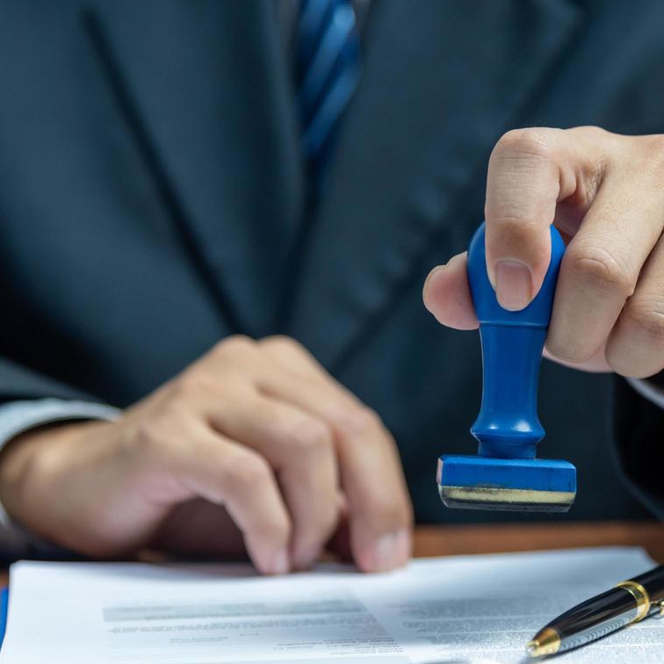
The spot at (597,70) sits 83.2 centimeters from the camera.
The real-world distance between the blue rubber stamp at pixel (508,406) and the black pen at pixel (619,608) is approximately 6.7 centimeters.
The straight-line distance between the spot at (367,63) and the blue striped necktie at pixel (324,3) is 4.9 centimeters.
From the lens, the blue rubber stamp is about 50.0 centimeters away.
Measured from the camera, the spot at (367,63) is 81.6 centimeters away.
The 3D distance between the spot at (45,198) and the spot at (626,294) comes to 41.0 centimeters.
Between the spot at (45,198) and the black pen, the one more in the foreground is the black pen.
